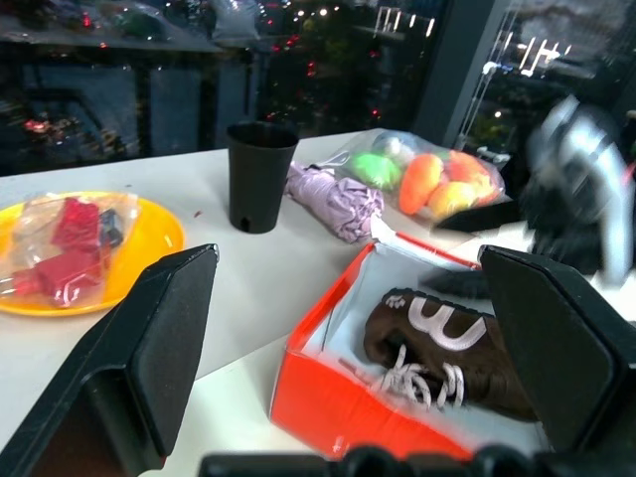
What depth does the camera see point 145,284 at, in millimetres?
74 millimetres
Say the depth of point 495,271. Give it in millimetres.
99 millimetres
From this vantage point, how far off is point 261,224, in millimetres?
437 millimetres
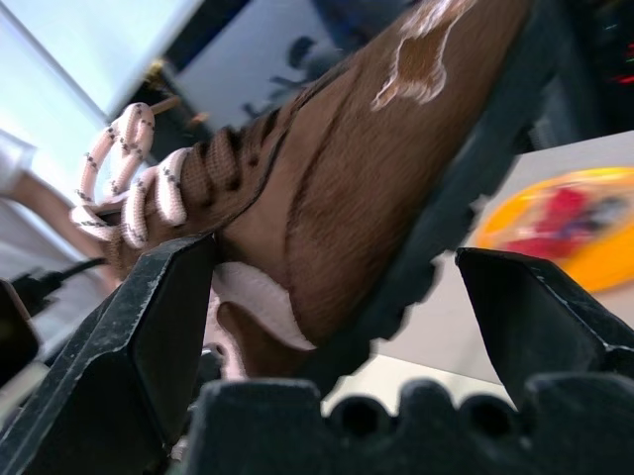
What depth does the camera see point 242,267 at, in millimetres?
100 millimetres
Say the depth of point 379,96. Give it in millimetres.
88 millimetres
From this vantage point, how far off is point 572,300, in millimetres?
67 millimetres
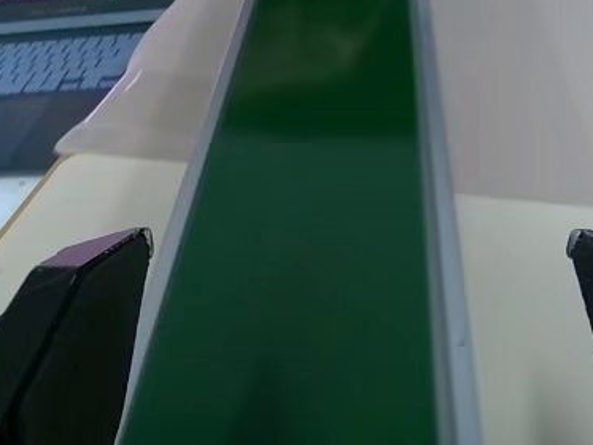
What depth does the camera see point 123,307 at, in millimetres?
91 millimetres
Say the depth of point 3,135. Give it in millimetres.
506 millimetres
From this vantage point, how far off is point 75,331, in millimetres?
72 millimetres
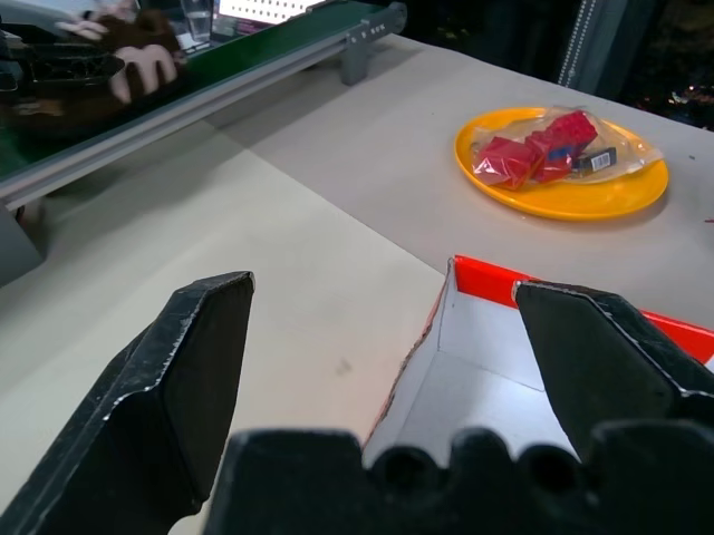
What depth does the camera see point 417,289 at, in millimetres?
339 millimetres
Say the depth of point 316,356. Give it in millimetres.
292 millimetres
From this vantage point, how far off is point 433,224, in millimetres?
398 millimetres
